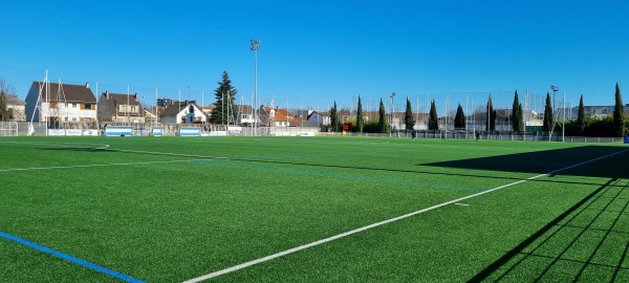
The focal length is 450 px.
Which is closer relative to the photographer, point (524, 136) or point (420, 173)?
point (420, 173)

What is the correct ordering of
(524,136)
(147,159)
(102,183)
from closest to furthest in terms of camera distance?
(102,183) → (147,159) → (524,136)

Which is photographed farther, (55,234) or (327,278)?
(55,234)

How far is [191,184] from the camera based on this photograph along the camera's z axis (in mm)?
11219

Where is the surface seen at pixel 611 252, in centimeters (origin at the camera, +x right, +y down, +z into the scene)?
(356, 132, 539)

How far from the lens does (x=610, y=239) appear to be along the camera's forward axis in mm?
6012

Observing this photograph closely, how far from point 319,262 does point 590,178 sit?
12.5m

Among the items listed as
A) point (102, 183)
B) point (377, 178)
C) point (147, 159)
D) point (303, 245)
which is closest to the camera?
point (303, 245)

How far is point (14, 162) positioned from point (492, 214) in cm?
1584

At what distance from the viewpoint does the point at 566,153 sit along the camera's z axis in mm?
29234

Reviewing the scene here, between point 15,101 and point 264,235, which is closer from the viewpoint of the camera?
point 264,235

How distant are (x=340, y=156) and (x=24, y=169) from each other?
1390cm

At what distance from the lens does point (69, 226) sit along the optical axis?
253 inches

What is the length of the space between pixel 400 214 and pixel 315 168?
8781 mm

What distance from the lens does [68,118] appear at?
75188 mm

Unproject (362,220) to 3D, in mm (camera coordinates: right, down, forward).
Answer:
(763, 1266, 7211)

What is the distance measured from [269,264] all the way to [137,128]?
57095 millimetres

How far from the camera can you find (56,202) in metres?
8.30

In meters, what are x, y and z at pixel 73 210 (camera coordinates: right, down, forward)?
(-4.07, 1.16, 7.63)

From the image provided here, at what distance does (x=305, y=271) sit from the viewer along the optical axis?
15.1 ft

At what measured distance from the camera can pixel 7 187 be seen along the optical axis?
33.3 feet

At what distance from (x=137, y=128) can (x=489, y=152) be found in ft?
144

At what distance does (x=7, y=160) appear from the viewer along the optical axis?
1667 centimetres
